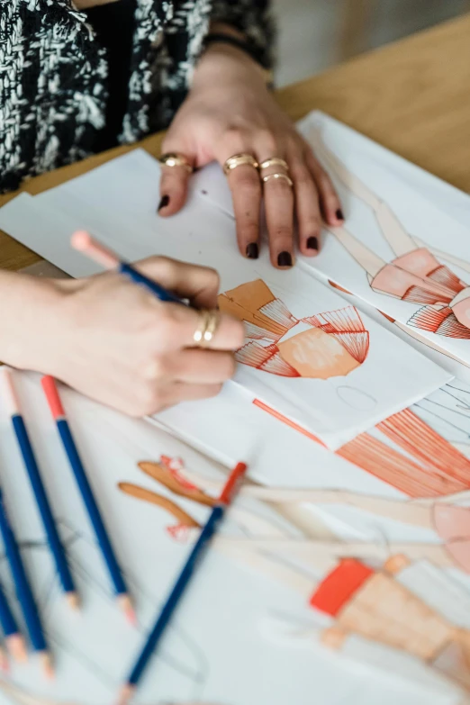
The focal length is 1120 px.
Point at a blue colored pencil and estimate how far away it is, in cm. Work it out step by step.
Pixel: (87, 494)
Opposite edges: (46, 377), (132, 622)
Size in the image = sqrt((132 - 46)^2 + (622 - 377)^2) = 260 px
Real size ≈ 13.0 cm
Distance from the camera = focal length * real size / size in the image = 1120 * 13.0 / 260 = 56.0 cm
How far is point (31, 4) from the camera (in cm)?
71.0
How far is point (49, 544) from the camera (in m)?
0.543
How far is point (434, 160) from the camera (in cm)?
80.3
